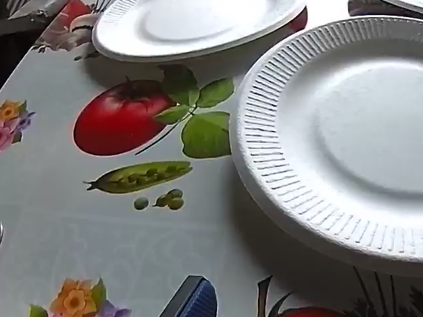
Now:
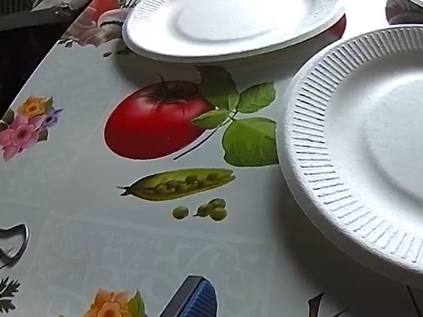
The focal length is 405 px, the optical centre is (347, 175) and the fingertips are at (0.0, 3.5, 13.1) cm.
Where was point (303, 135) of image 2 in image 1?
[254, 125]
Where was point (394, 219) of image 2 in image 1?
[341, 202]
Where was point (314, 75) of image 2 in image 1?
[267, 68]
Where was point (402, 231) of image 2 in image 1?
[349, 214]
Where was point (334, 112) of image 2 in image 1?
[287, 103]
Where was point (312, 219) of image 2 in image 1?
[260, 205]
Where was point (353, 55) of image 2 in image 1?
[307, 48]
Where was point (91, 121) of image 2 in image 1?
[61, 122]
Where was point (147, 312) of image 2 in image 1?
[108, 298]
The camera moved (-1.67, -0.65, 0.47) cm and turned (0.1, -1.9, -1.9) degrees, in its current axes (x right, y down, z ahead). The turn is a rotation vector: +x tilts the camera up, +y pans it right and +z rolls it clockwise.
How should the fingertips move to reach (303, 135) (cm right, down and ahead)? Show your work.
Same point in image 1: (254, 125)
Lens distortion: small
Corrected for the turn = (254, 125) rotated by (-0.1, 1.9, 1.9) degrees = (270, 123)
Disparity in x = 270 - 303 = -33 px
Pixels from centre = 270 - 347 = -77 px
Depth = (focal length × move right - pixels from centre × move ahead) / disparity = (405 × (-1.67) - (-77) × 0.47) / (-33) = (-676.35 - (-36.19)) / (-33) = -640.16 / (-33) = 19.4 cm
Right of the camera = (x - centre x) × depth / focal length = (303 - 347) × 19.4 / 405 = -2.1 cm
Down from the camera = (y - centre y) × depth / focal length = (135 - 175) × 19.4 / 405 = -1.9 cm
Offset = (right, down, depth) - fingertips = (-2.1, -1.9, 19.4) - (0.0, 3.5, 13.1) = (-2.1, -5.4, 6.3) cm
Between the fingers? no
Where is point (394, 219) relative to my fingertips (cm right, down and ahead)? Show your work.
Same point in image 1: (341, 202)
Lens distortion: small
Corrected for the turn = (341, 202) rotated by (-0.1, 1.9, 1.9) degrees = (354, 203)
Disparity in x = 354 - 394 = -40 px
Pixels from centre = 354 - 347 = 7 px
Depth = (focal length × move right - pixels from centre × move ahead) / disparity = (405 × (-1.67) - 7 × 0.47) / (-40) = (-676.35 - 3.29) / (-40) = -679.64 / (-40) = 17.0 cm
Right of the camera = (x - centre x) × depth / focal length = (394 - 347) × 17.0 / 405 = 2.0 cm
Down from the camera = (y - centre y) × depth / focal length = (219 - 175) × 17.0 / 405 = 1.8 cm
Offset = (right, down, depth) - fingertips = (2.0, 1.8, 17.0) - (0.0, 3.5, 13.1) = (2.0, -1.7, 3.9) cm
Between the fingers? no
